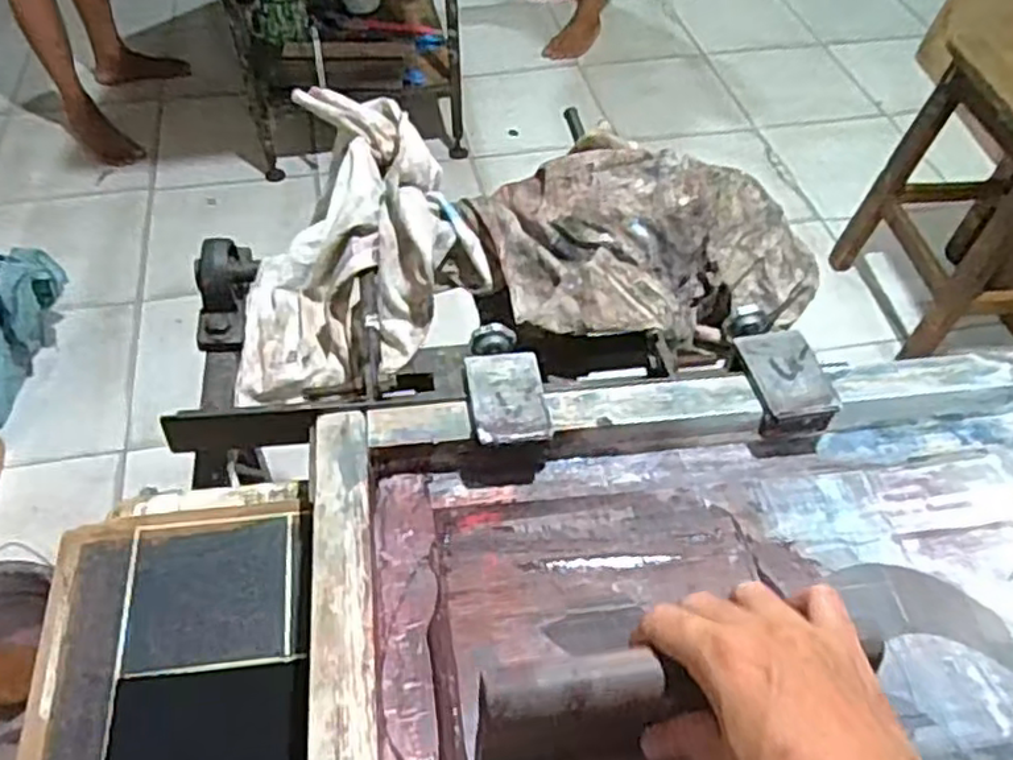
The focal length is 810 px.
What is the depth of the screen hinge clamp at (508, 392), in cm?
58.4
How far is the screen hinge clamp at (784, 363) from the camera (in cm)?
61.7
